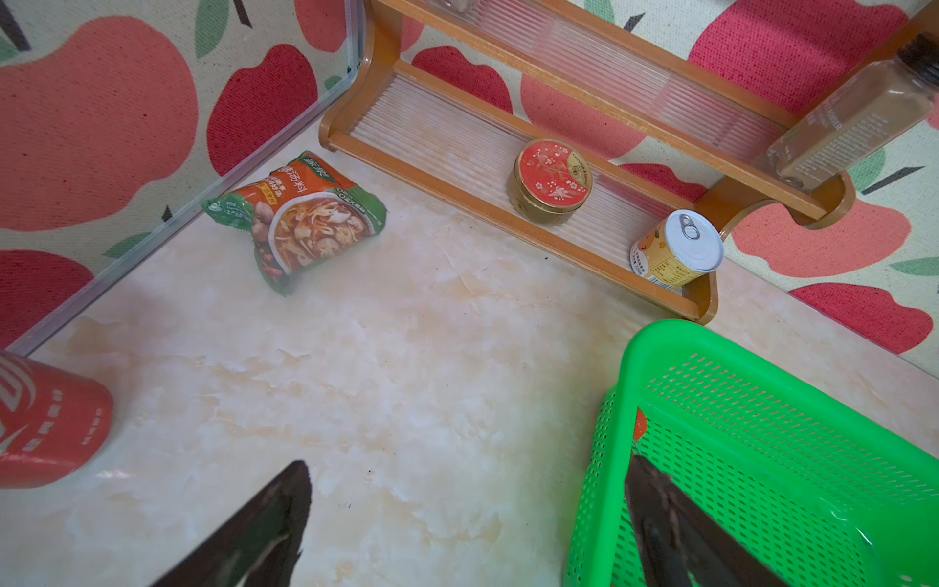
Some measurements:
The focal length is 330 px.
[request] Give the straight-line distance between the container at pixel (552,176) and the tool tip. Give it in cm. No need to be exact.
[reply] 37
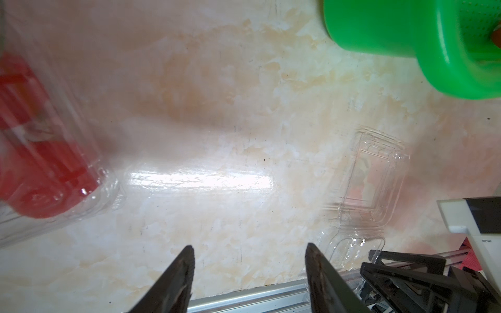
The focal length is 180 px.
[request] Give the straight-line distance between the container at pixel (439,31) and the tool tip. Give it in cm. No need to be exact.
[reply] 12
